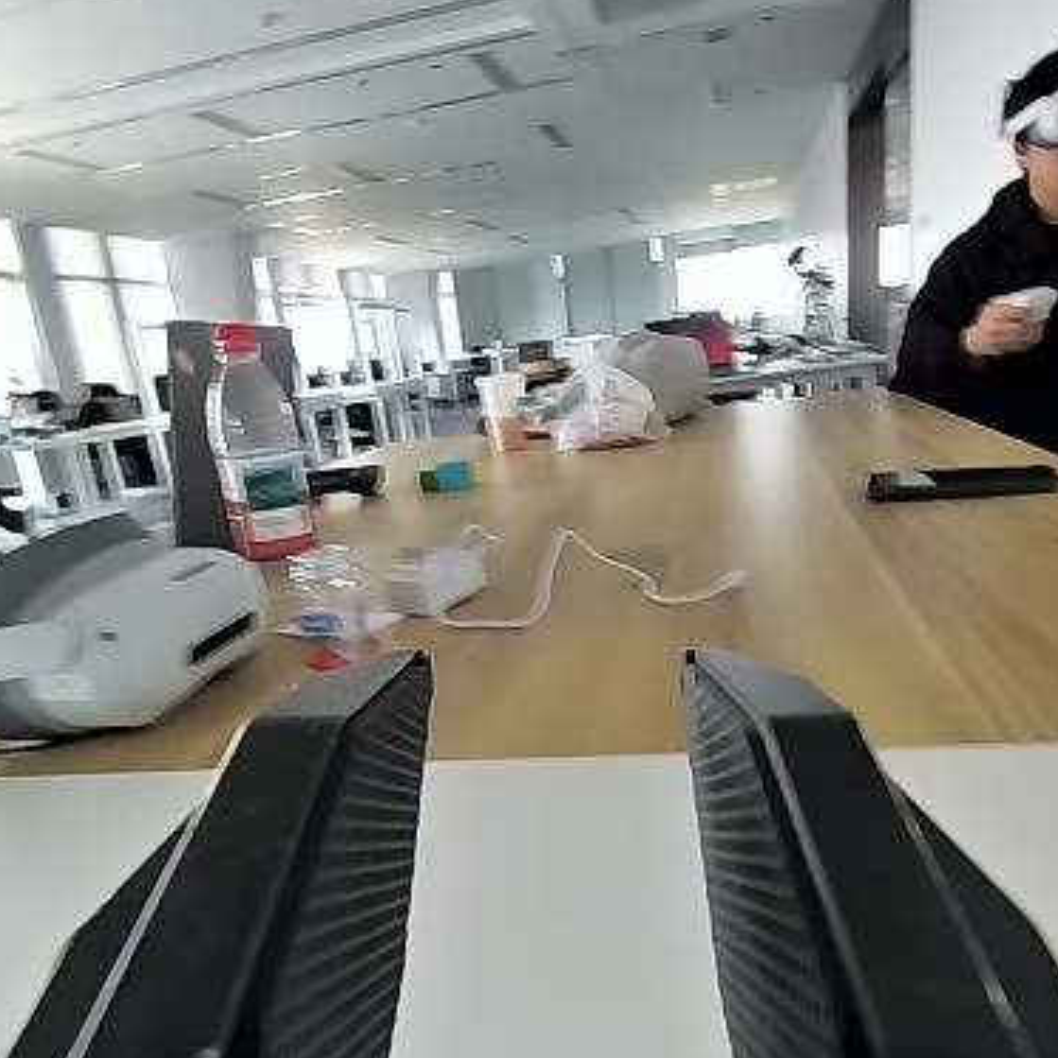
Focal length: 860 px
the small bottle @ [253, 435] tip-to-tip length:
18.4 cm
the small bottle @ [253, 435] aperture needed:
6.7 cm
